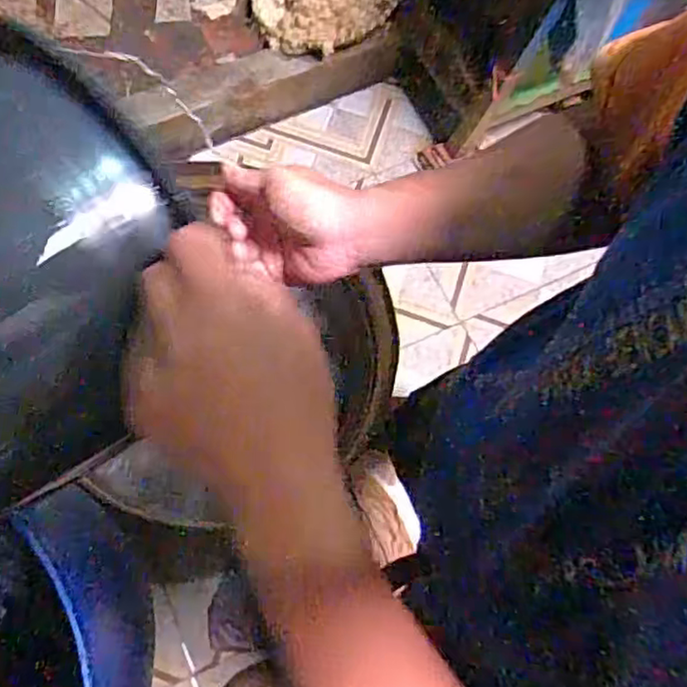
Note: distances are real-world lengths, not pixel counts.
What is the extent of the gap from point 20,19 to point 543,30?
1.149 meters

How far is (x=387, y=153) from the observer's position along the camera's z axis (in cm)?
160.4

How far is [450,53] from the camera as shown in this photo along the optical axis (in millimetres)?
1505

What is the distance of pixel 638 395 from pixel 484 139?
125.7 centimetres

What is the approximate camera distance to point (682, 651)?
0.304 meters

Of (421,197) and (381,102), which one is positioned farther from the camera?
(381,102)

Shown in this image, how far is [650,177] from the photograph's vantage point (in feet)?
1.072

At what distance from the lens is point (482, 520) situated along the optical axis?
1.195 feet

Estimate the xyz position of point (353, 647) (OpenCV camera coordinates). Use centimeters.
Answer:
(-0.1, 14.7, 33.4)

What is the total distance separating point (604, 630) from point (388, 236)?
262mm

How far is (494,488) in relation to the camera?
1.211ft

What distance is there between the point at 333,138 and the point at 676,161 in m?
1.339

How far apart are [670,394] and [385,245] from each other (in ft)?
0.661

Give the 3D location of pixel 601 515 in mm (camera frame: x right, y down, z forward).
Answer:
(113, 78, 345)

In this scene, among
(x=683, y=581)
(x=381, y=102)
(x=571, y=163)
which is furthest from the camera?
(x=381, y=102)

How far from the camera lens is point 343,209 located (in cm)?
46.2

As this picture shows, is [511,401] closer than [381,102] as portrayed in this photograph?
Yes

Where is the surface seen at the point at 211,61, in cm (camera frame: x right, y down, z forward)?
(-31.5, -65.9, 142.4)

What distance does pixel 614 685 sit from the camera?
0.306 metres

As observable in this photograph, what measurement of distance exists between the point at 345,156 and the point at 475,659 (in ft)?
4.573

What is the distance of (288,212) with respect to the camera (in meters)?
0.462

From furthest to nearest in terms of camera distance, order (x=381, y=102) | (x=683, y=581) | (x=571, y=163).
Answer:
1. (x=381, y=102)
2. (x=571, y=163)
3. (x=683, y=581)
